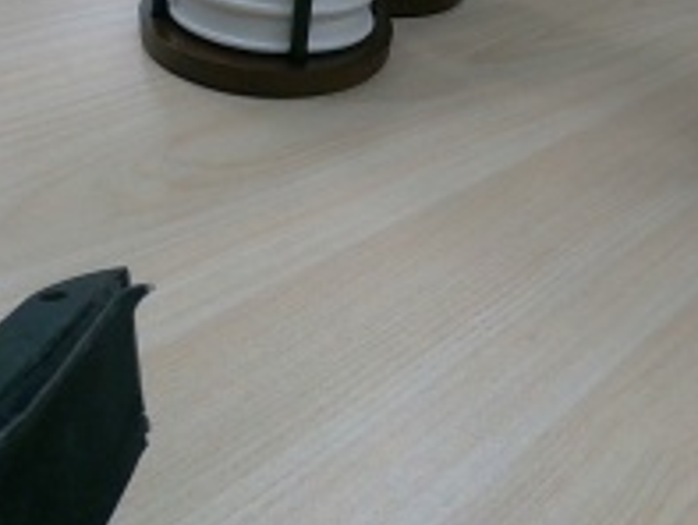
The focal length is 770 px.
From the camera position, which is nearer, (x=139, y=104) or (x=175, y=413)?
(x=175, y=413)

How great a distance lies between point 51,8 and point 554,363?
26.5 cm

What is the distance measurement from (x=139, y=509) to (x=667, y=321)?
0.509ft

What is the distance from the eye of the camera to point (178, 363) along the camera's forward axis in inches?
7.57

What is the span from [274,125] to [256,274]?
8.2cm

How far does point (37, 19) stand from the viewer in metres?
0.327

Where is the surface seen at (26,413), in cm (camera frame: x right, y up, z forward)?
(-2.9, -1.3, 7.0)

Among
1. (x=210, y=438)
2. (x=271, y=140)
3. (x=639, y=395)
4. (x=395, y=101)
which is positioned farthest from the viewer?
(x=395, y=101)

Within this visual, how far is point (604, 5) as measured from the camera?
41.9cm

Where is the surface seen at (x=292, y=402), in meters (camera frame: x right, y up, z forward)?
(-0.014, -0.034, 0.187)

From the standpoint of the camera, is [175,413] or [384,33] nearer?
[175,413]

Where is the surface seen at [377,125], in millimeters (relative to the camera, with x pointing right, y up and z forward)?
(11, 52, 291)

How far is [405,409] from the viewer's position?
18.9 cm

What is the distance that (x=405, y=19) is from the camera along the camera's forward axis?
14.66 inches

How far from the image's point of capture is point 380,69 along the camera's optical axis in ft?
1.061

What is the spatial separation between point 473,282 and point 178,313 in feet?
0.281

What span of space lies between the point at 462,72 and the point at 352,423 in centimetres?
20.0

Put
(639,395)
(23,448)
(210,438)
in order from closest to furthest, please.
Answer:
(23,448)
(210,438)
(639,395)

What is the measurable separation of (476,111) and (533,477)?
0.568 ft

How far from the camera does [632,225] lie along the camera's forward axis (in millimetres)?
261

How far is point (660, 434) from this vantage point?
191 mm

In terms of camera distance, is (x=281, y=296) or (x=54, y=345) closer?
(x=54, y=345)

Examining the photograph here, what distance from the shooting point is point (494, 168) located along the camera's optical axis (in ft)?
0.914
